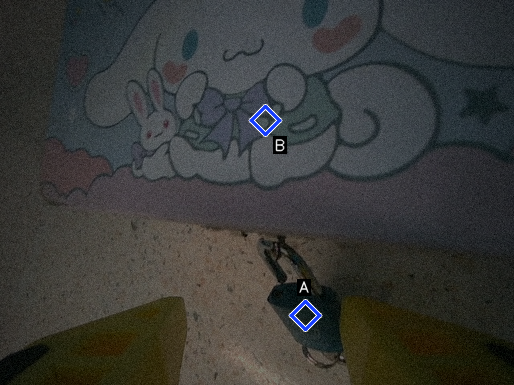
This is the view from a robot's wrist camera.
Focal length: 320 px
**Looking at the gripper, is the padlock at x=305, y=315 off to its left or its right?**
Right

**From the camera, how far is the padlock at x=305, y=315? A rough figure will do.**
4 inches

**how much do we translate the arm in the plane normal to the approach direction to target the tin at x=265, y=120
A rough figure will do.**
Right by 0 inches, up by 2 inches

